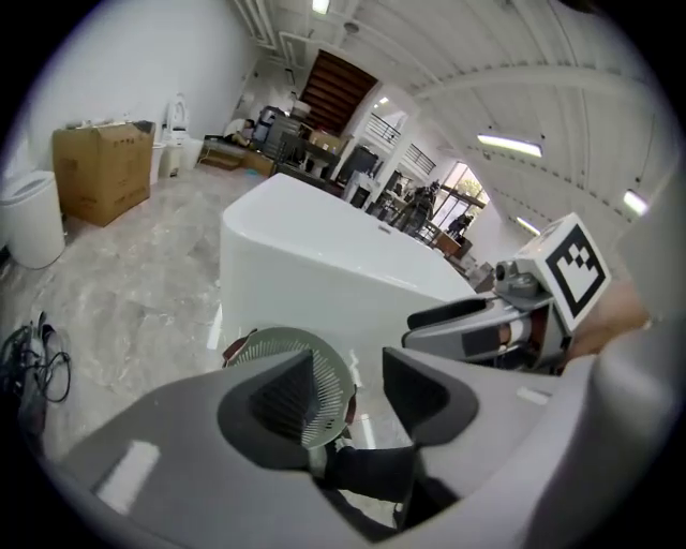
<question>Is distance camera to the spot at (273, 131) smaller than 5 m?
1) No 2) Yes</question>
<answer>2) Yes</answer>
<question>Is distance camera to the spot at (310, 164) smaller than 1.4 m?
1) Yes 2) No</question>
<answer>2) No</answer>
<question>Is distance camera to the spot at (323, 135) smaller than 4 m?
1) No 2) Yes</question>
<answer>2) Yes</answer>
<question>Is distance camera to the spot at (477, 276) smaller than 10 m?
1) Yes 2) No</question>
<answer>1) Yes</answer>
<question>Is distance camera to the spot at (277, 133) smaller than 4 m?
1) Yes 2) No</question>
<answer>1) Yes</answer>
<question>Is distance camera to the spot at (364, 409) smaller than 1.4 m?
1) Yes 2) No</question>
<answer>1) Yes</answer>
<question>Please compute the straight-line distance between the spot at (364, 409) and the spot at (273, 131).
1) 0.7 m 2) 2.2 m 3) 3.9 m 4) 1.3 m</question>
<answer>3) 3.9 m</answer>
